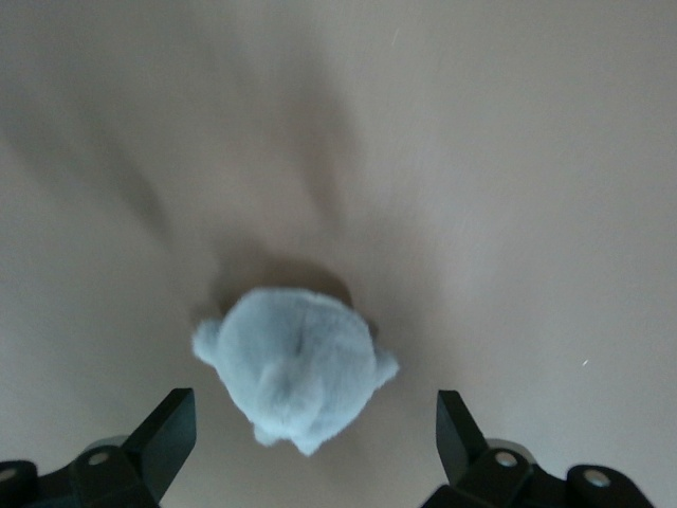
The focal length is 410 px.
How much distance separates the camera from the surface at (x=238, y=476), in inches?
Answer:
12.4 in
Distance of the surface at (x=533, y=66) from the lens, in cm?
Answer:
19.7 cm
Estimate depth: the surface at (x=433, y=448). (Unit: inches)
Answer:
12.8 in
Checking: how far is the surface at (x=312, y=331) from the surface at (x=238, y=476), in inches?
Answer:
6.9 in
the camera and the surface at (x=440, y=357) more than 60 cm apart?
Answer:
no
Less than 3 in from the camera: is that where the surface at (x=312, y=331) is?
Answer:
no
